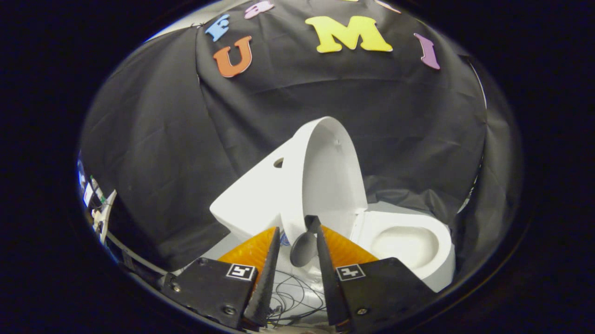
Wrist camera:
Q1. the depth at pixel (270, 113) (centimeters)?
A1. It's 82.3 cm away.

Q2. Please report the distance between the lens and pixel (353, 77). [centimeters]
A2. Its depth is about 55.3 cm.

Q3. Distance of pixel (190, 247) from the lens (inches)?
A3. 26.4 in, roughly.

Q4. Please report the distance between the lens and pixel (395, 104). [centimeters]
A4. Estimated at 57.1 cm.

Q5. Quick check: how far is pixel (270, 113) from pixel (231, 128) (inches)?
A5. Roughly 12.0 in.

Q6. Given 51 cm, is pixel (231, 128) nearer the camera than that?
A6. No.

